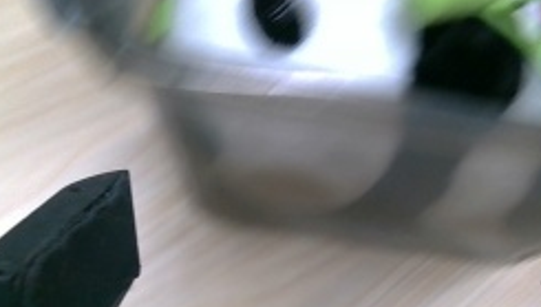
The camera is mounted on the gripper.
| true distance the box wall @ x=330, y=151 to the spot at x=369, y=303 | 10.0 centimetres |
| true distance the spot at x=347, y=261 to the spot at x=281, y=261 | 3.3 centimetres |
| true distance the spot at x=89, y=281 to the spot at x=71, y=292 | 0.5 centimetres |
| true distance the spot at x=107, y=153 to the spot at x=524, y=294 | 22.9 centimetres |
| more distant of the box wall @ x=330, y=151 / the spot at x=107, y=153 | the spot at x=107, y=153 |
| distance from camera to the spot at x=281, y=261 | 23.5 centimetres |
